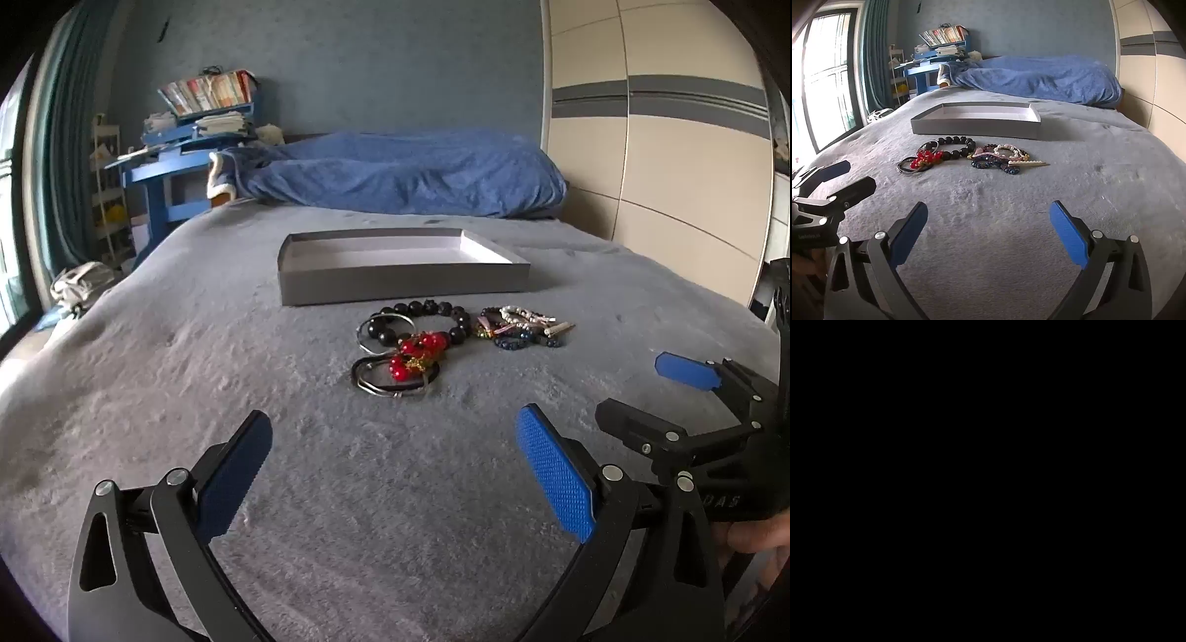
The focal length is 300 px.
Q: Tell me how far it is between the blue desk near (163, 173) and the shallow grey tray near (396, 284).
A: Somewhere around 1582mm.
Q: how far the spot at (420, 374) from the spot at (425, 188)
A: Approximately 969mm.
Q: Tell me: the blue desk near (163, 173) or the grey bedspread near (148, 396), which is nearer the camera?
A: The nearer one is the grey bedspread.
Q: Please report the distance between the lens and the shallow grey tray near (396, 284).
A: Roughly 304mm.
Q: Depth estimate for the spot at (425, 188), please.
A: Approximately 1012mm.
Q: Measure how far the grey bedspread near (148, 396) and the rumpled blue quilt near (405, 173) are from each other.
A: Approximately 1061mm.
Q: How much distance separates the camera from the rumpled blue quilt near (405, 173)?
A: 1005mm from the camera.
